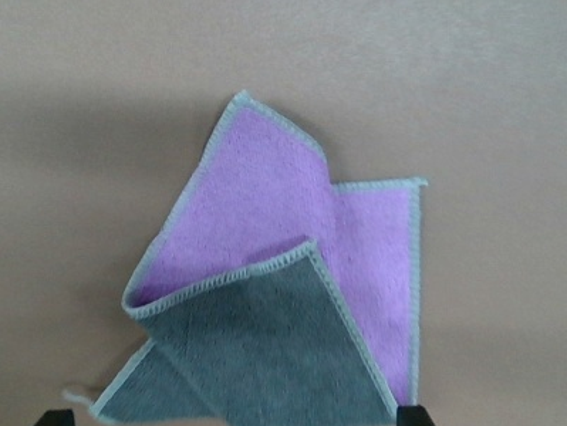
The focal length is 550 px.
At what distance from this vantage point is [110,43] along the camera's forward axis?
253mm

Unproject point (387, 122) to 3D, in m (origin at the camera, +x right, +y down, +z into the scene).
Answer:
(0.049, -0.042, 0.259)

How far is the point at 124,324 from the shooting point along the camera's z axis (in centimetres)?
28.8

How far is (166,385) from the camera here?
28.8cm

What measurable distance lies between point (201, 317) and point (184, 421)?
0.235ft

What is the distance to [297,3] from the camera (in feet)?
0.81

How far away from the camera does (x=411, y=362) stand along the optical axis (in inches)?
11.18

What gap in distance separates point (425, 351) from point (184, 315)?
0.415 ft

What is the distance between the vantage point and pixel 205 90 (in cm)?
25.8

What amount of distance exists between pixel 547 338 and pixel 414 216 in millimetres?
97

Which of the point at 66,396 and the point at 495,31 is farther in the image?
the point at 66,396

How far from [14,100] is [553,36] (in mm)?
252

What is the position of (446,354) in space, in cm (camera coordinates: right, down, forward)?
(8.5, 7.4, 28.8)

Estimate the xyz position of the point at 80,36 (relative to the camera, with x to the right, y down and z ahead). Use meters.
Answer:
(-0.094, -0.082, 0.253)

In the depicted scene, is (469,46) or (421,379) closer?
(469,46)

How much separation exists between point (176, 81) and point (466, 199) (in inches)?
5.89

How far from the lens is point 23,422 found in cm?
30.4

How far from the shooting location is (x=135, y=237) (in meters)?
0.28

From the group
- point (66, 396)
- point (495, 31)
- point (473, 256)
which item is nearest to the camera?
point (495, 31)

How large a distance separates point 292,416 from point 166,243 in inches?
4.38

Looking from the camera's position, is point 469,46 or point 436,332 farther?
point 436,332

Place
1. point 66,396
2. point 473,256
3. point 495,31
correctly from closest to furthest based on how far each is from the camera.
point 495,31 < point 473,256 < point 66,396

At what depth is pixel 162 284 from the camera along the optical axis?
27.7 cm
